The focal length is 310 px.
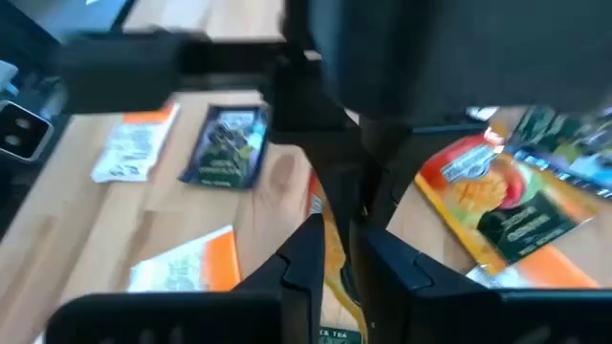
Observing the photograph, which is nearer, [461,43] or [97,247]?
[461,43]

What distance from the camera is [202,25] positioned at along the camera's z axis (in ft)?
1.101

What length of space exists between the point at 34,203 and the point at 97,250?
0.330 ft

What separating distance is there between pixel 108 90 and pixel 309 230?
0.216 feet

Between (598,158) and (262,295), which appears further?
(598,158)

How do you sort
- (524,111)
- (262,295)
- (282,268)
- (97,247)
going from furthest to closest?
(97,247)
(524,111)
(282,268)
(262,295)

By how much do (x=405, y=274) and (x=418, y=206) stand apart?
13.5 centimetres

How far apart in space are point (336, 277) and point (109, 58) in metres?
0.156

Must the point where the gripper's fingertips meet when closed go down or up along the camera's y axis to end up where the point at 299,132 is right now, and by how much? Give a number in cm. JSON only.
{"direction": "up", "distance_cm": 3.2}

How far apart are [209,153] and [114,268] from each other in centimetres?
11.1

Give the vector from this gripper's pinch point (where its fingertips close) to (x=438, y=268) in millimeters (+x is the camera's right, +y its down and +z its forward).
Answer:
(17, 2, -42)

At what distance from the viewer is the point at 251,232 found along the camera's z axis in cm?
21.3

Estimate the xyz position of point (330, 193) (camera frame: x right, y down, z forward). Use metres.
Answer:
(0.007, 0.007, 0.121)

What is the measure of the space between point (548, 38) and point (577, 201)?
16.6 centimetres

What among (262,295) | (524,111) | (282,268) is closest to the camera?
(262,295)

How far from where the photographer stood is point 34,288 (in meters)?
0.240

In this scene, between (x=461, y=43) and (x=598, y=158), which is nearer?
(x=461, y=43)

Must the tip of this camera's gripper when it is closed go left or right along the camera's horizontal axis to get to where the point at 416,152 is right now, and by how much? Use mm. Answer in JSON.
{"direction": "right", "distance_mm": 27}

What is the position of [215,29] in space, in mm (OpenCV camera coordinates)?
(-102, -154, 326)

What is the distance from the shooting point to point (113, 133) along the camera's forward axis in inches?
11.38

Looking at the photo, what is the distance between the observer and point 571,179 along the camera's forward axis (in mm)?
173

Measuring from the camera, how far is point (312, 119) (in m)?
0.100

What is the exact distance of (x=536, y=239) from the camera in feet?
0.537

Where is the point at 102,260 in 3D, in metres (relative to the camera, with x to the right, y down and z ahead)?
(-0.160, 0.066, 0.235)

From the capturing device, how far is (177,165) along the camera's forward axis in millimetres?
256

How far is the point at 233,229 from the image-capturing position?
0.217m

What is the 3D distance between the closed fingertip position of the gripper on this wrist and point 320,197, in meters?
0.102
